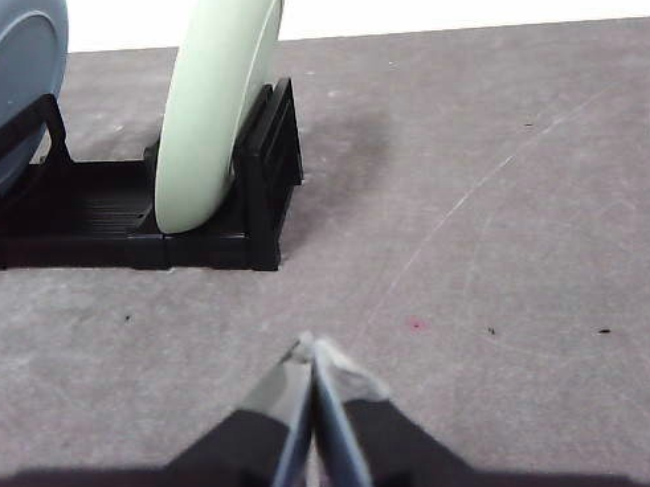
Q: What distance separates point x=536, y=166 from the camera?
A: The z-distance from the camera to point x=536, y=166 is 43.4 centimeters.
Q: Point x=162, y=224 and point x=522, y=443: which of them is farther from the lens?
A: Given point x=162, y=224 and point x=522, y=443, the farther one from the lens is point x=162, y=224.
Q: How far is point x=606, y=457 from me, looking through this camera?
A: From where the picture was taken, point x=606, y=457 is about 24.0 centimeters away.
Q: Work out how far point x=106, y=377 is from the camera's viewpoint.
A: Looking through the camera, point x=106, y=377 is about 29.8 centimeters away.
Q: Estimate how far from the lens point x=360, y=365 is.
A: The camera depth at point x=360, y=365 is 29.0 centimeters.
